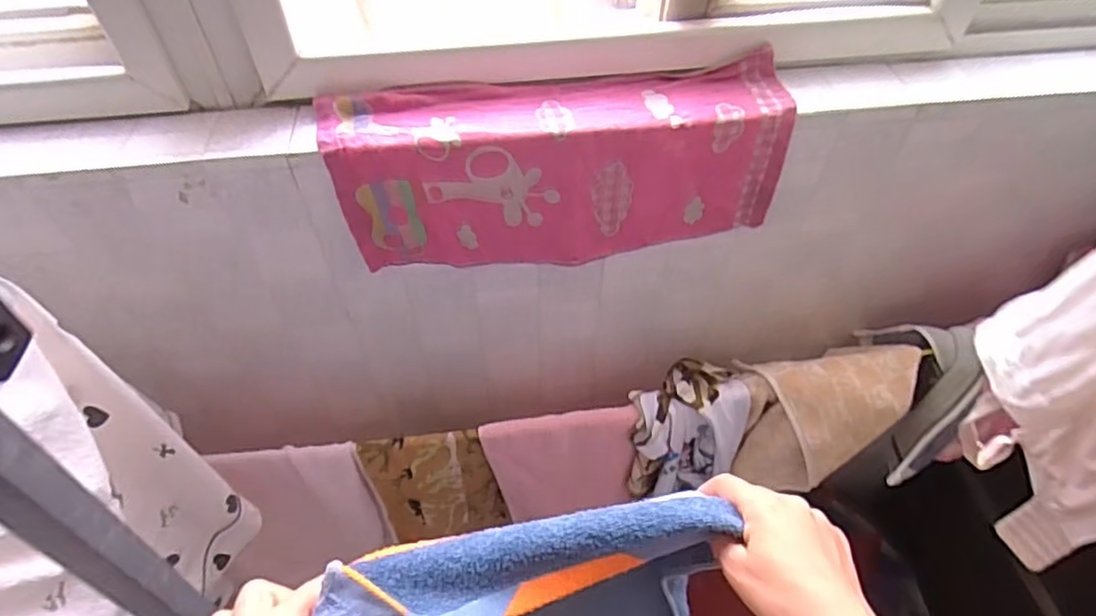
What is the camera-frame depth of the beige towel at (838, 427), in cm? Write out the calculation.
Edge pixels: (733, 364), (920, 364)
Physical size across the view: about 23.5 cm
Size in the image = 920 - 733 = 187 px
Focal length: about 620 px
Distance = focal length * physical size / size in the image = 620 * 23.5 / 187 = 77.9 cm
